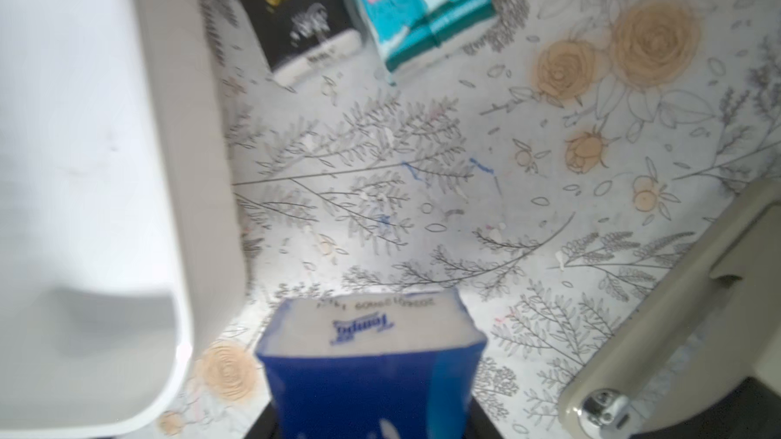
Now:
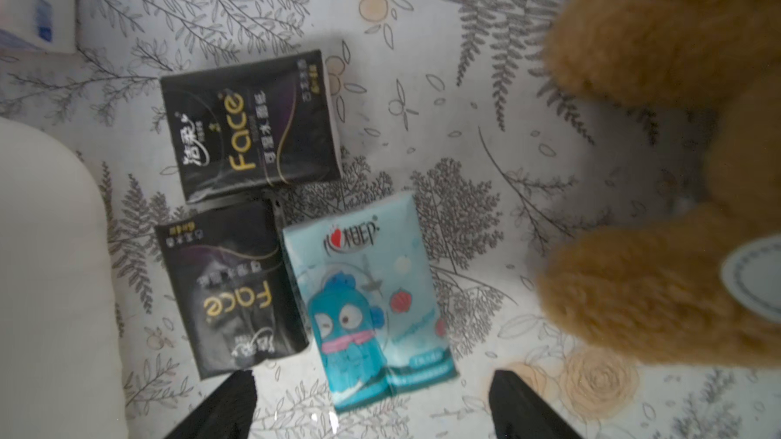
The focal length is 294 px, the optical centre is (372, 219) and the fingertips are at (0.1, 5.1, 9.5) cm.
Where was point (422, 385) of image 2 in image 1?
[463, 21]
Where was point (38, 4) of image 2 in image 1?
out of view
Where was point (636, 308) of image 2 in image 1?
out of view
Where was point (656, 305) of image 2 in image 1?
out of view
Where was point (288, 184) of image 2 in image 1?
out of view
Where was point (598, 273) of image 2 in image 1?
out of view
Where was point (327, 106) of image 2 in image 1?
out of view
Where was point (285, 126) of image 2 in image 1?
out of view
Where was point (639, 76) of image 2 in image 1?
out of view
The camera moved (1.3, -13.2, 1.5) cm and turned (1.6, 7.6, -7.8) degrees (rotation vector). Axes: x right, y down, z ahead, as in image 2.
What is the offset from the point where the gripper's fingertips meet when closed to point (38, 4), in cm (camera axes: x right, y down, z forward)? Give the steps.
Match in image 1: out of view, so can't triangulate
Depth by eye ≈ 11.3 cm
Right of the camera ≈ -12.9 cm
Down from the camera ≈ -7.7 cm
Offset = (right, down, depth) - fingertips = (-12.9, -7.7, 11.3) - (0.1, 5.1, 9.5) = (-13.0, -12.8, 1.8) cm
Is that point where the fingertips would close? no
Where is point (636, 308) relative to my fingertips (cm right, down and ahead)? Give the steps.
Match in image 1: out of view, so can't triangulate
Depth by eye ≈ 10.6 cm
Right of the camera ≈ 9.6 cm
Down from the camera ≈ 3.0 cm
Offset = (right, down, depth) - fingertips = (9.6, 3.0, 10.6) - (0.1, 5.1, 9.5) = (9.5, -2.1, 1.1) cm
Is that point where the fingertips would close? no
